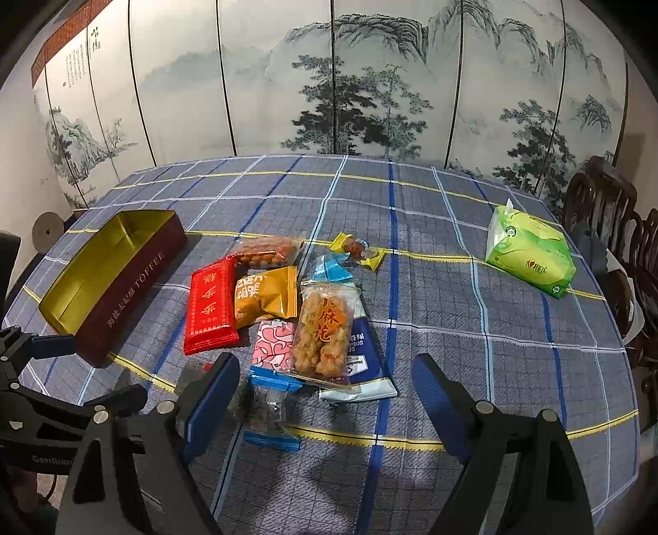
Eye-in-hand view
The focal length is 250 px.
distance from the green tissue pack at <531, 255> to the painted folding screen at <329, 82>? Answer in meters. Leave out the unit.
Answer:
0.916
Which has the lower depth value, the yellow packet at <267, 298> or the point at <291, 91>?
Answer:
yellow packet at <267, 298>
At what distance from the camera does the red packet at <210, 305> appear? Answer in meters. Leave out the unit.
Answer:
0.234
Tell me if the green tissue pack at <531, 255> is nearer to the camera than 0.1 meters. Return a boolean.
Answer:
false
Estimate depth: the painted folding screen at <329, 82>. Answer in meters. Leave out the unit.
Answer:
0.737
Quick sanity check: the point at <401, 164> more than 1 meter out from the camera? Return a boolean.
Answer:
false
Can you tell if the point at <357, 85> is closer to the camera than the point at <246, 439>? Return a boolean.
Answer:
false
